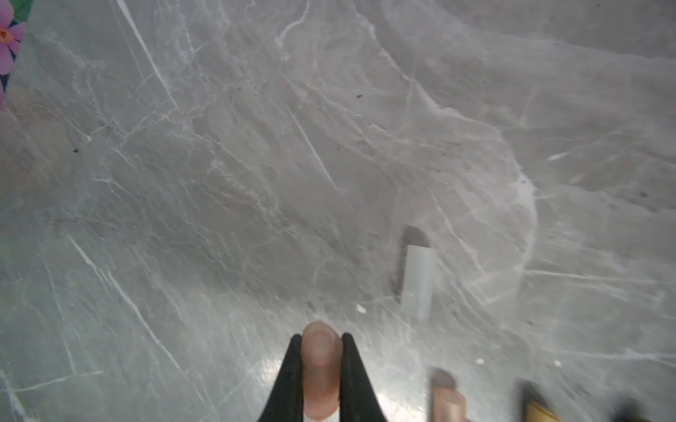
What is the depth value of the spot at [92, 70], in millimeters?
174 mm.
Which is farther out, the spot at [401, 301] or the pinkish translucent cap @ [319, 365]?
The spot at [401, 301].
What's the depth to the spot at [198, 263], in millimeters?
154 mm.
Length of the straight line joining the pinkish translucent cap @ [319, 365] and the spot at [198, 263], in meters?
0.113 m.
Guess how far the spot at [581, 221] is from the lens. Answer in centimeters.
13.1 cm.
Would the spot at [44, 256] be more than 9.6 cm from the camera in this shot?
Yes.
